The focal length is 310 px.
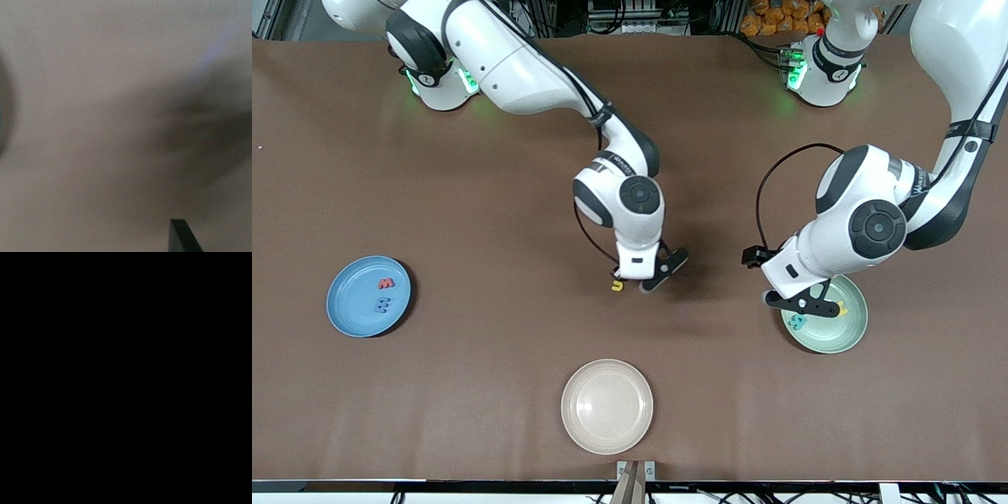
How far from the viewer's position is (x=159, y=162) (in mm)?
373

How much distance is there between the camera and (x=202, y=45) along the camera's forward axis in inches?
13.22

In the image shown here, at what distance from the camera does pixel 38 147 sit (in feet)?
1.11

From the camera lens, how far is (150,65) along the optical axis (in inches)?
13.09

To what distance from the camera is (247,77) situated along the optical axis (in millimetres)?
357

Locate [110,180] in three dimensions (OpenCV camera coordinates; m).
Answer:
(-0.019, 0.064, 0.369)

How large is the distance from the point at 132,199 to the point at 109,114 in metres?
0.11

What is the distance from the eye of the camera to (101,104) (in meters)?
0.34

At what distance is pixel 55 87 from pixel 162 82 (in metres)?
0.12

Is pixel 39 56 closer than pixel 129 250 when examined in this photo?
Yes

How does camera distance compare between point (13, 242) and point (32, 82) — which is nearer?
point (32, 82)

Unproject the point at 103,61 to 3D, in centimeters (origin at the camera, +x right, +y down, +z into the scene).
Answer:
(-2.4, -6.7, 32.2)

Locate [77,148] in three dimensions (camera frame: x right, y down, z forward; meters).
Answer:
(-0.055, 0.025, 0.349)

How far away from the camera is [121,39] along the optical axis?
1.045 ft

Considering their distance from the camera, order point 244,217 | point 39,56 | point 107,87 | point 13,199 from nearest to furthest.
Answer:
point 39,56, point 107,87, point 13,199, point 244,217

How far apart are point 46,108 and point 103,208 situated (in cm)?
14.1

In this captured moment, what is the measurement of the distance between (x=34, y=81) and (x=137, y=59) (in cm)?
11.1

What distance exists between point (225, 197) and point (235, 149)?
0.214ft

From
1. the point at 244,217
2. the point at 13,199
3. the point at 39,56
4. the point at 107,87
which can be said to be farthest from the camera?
the point at 244,217

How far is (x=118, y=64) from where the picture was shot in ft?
1.07

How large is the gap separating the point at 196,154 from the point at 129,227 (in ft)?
0.40

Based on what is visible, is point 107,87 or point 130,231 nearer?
point 107,87

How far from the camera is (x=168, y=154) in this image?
1.216ft
